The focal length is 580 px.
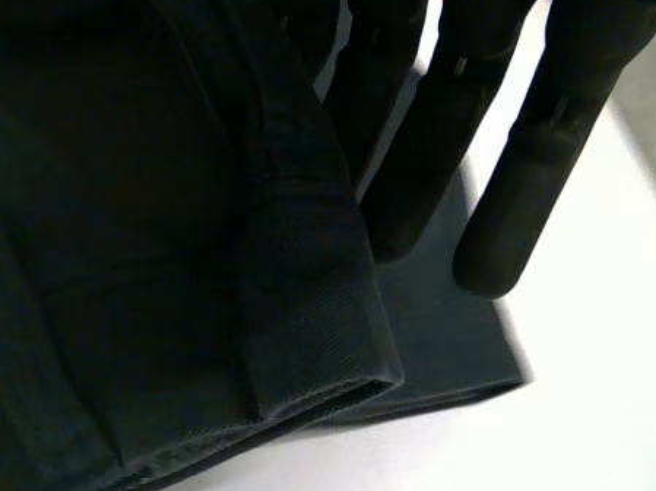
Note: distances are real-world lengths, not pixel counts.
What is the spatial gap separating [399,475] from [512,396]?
0.330 feet

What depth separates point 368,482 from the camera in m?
0.234

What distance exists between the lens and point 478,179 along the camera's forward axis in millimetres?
398

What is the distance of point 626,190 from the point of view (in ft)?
1.903

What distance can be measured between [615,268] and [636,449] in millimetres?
161

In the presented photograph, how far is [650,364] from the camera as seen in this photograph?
0.440 m

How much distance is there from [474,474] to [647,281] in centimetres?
32.8

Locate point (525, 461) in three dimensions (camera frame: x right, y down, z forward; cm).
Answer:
(10.4, 11.4, 29.9)

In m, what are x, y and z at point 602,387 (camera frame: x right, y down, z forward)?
(0.181, 0.094, 0.379)

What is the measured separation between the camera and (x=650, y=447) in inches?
15.08

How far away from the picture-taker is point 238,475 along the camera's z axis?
20.1cm

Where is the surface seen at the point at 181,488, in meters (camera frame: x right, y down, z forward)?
(-0.049, 0.082, 0.187)

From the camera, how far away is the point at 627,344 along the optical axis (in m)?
0.430

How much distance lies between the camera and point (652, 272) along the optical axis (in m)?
0.528

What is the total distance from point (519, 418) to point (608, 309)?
169 millimetres

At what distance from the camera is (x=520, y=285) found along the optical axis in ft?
1.217
